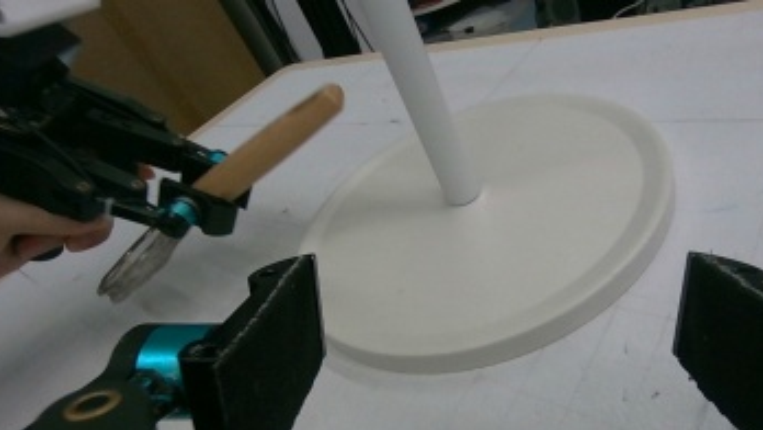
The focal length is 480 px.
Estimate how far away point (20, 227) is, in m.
0.229
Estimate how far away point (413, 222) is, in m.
0.256
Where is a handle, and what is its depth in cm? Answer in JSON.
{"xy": [275, 139], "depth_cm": 23.2}
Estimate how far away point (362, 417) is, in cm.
19.3
